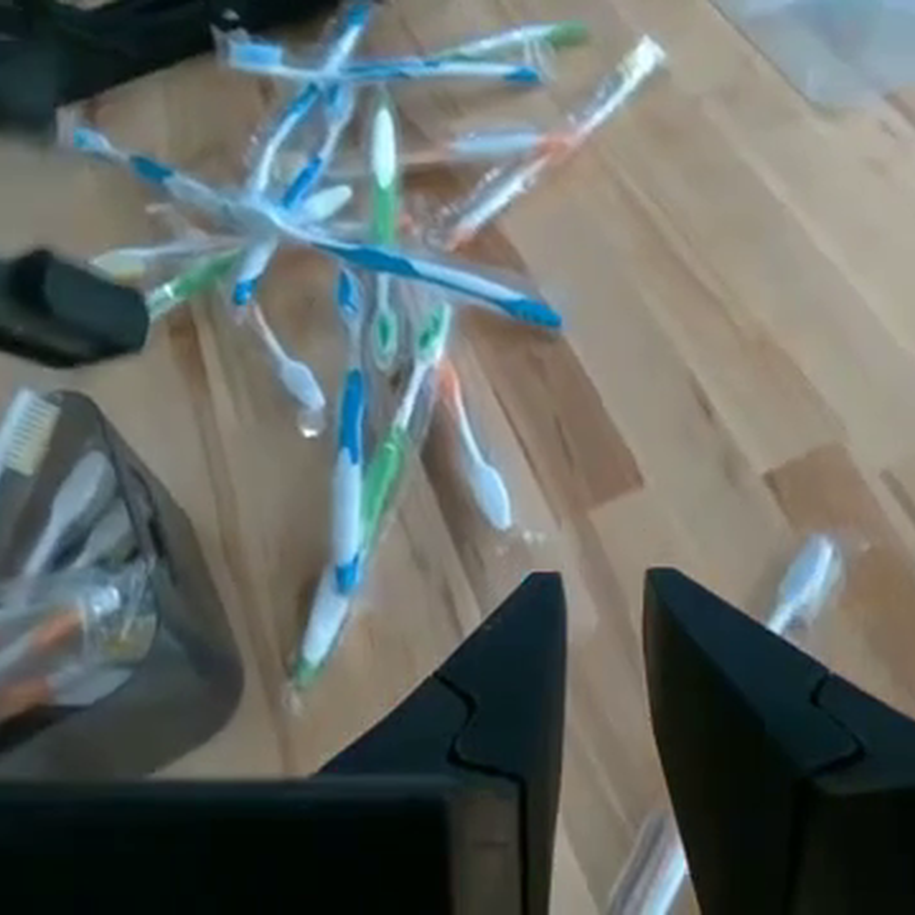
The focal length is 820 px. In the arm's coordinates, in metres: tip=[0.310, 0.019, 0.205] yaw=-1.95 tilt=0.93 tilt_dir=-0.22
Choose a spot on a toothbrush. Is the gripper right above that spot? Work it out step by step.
Toothbrush: pixel (484, 481)
Spot straight below the gripper: (694, 822)
Offset right in the image ≈ -0.076 m
Offset up in the image ≈ 0.134 m
Image right, in the arm's axes = (cos(yaw), sin(yaw)) = (cos(-1.95), sin(-1.95)) = (-0.370, -0.929)
Image up, in the arm's axes = (-sin(yaw), cos(yaw)) = (0.929, -0.370)
Move = offset right × image right + offset up × image up = -0.076 × (-0.370, -0.929) + 0.134 × (0.929, -0.370) = (0.153, 0.021) m
Goal = tip + move = (0.310, 0.019) + (0.153, 0.021) = (0.463, 0.040) m
Length of the move = √(0.153² + 0.021²) = 0.154 m
Lined up (within 0.02 m)? 0.154 ≥ 0.02, so no
